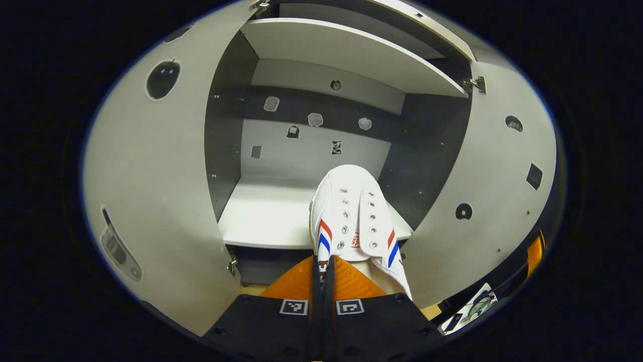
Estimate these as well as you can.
* **farther one between the spot at pixel 451,247 and the spot at pixel 330,76:** spot at pixel 330,76
* **farther from viewpoint the spot at pixel 417,75 vs the spot at pixel 338,237:** spot at pixel 417,75
* **the spot at pixel 452,239 camera distance (inches):** 11.1
* **which farther the spot at pixel 301,187 vs the spot at pixel 285,207:** spot at pixel 301,187
* **direct distance the spot at pixel 301,187–the spot at pixel 330,76 (inches):** 15.2
